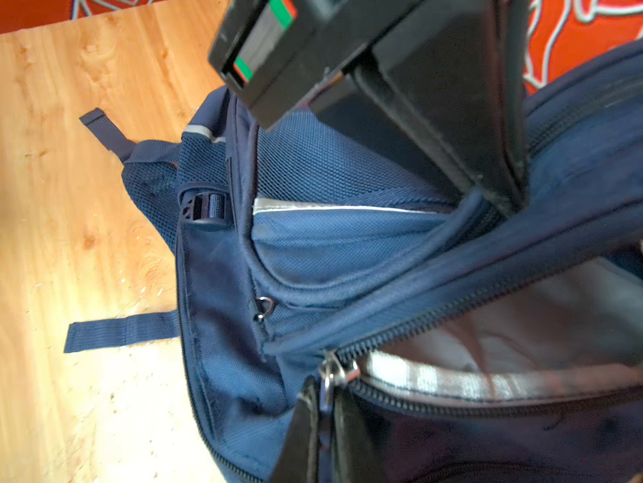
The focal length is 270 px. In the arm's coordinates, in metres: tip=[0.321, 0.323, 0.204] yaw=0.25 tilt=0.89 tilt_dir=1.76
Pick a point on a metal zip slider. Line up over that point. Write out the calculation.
Metal zip slider: pixel (335, 373)
Spot straight below the gripper: (323, 387)
Offset right in the picture ≈ 0.003 m
Offset up in the picture ≈ 0.005 m
Picture right, in the arm's axes = (cos(yaw), sin(yaw)) = (cos(0.25), sin(0.25)) = (0.969, 0.247)
Picture up, in the arm's axes = (-sin(yaw), cos(yaw)) = (-0.247, 0.969)
Move = offset right · picture right + offset up · picture up = 0.003 · (0.969, 0.247) + 0.005 · (-0.247, 0.969) = (0.002, 0.006) m
New position = tip + move = (0.321, 0.323) + (0.002, 0.006) = (0.323, 0.329) m
Distance to move = √(0.002² + 0.006²) = 0.006 m
Already lined up (within 0.02 m)? 0.006 < 0.02, so yes
